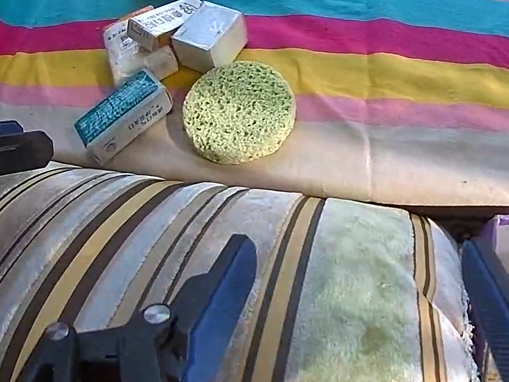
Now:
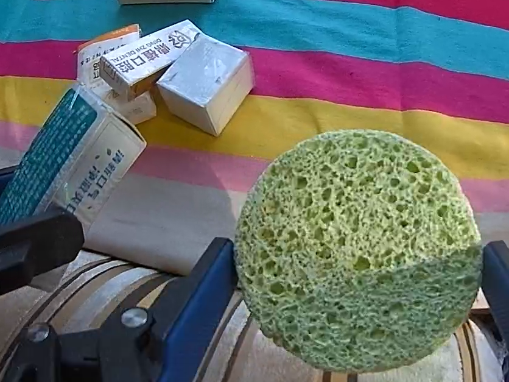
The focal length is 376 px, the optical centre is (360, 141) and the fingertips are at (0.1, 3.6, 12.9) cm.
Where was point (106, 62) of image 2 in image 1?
[133, 22]
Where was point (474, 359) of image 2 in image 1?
[428, 238]
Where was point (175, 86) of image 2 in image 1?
[185, 39]
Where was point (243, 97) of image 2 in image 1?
[239, 49]
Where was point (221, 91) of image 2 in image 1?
[221, 39]
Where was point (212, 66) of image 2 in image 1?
[214, 23]
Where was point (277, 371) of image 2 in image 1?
[253, 213]
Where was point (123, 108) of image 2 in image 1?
[151, 63]
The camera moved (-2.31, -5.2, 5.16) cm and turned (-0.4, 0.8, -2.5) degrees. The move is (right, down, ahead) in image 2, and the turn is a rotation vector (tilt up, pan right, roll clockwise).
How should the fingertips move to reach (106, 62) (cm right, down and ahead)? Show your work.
Match in image 1: (133, 22)
Lens distortion: too large to triangulate
Estimated depth: about 17.5 cm
Right of the camera: about -14.5 cm
Down from the camera: about -4.5 cm
From the fingertips = (right, down, depth) - fingertips = (-14.5, -4.5, 17.5) - (0.1, 3.6, 12.9) = (-14.6, -8.1, 4.6) cm
Between the fingers? no
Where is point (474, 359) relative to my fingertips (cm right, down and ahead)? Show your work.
Match in image 1: (428, 238)
Lens distortion: too large to triangulate
Estimated depth: about 15.8 cm
Right of the camera: about 5.7 cm
Down from the camera: about 10.9 cm
From the fingertips = (right, down, depth) - fingertips = (5.7, 10.9, 15.8) - (0.1, 3.6, 12.9) = (5.6, 7.3, 2.9) cm
Between the fingers? no
